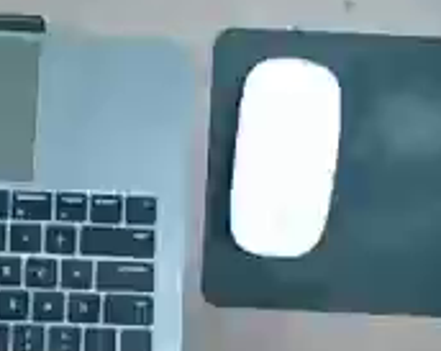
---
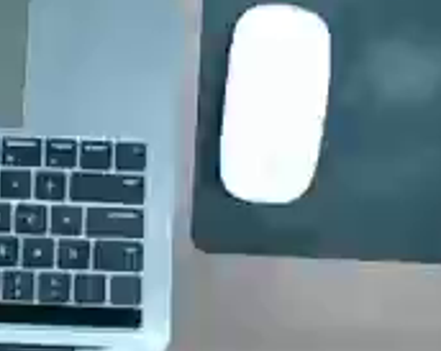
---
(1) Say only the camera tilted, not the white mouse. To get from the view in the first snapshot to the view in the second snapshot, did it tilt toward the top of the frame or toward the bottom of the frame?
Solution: Toward the bottom of the frame
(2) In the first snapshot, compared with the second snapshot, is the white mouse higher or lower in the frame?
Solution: Lower
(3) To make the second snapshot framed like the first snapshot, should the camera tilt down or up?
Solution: Up
